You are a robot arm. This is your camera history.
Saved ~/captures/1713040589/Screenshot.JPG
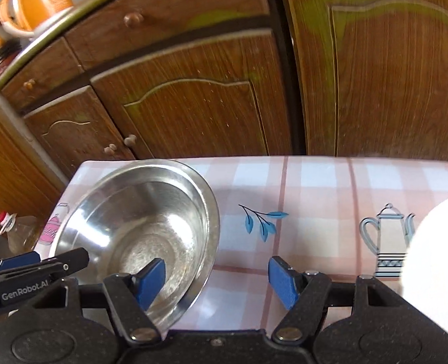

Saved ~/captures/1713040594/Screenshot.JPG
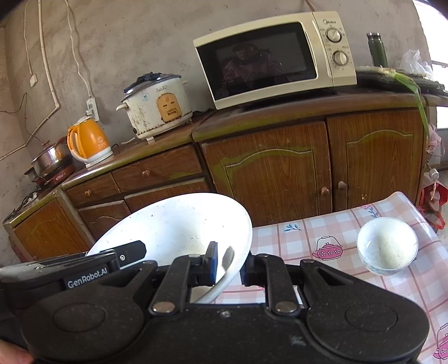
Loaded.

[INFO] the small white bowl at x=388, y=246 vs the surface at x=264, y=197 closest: The small white bowl at x=388, y=246
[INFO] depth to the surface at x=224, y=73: 54.4 centimeters
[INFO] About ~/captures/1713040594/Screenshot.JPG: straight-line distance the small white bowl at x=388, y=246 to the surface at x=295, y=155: 35.2 centimeters
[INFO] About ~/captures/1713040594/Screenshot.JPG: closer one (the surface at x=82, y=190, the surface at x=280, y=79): The surface at x=280, y=79
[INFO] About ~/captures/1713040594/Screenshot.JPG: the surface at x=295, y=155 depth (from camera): 56.0 centimeters
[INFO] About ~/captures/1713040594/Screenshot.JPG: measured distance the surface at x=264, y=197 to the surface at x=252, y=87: 34.2 centimeters
